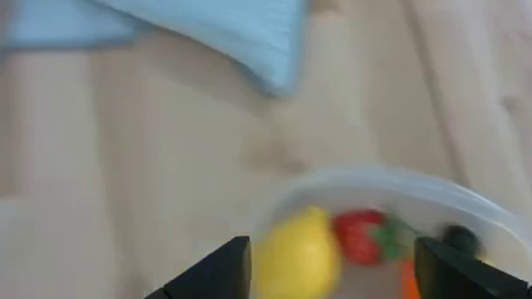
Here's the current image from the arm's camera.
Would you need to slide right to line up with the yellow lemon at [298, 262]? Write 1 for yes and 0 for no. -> 0
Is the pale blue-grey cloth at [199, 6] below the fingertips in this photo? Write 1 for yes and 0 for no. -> 0
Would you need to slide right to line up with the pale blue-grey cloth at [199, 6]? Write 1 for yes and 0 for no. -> 0
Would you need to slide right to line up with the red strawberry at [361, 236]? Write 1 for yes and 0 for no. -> 1
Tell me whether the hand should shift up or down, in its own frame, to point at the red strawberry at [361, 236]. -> down
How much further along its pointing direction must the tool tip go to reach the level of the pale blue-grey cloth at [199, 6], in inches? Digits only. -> 6.7
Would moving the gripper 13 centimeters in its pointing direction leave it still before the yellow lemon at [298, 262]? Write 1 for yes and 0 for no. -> 0
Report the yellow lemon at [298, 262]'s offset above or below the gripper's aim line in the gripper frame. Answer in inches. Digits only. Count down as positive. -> 1.8
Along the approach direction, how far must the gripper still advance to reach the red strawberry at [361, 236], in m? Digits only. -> 0.088
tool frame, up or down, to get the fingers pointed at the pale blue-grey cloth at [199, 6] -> up
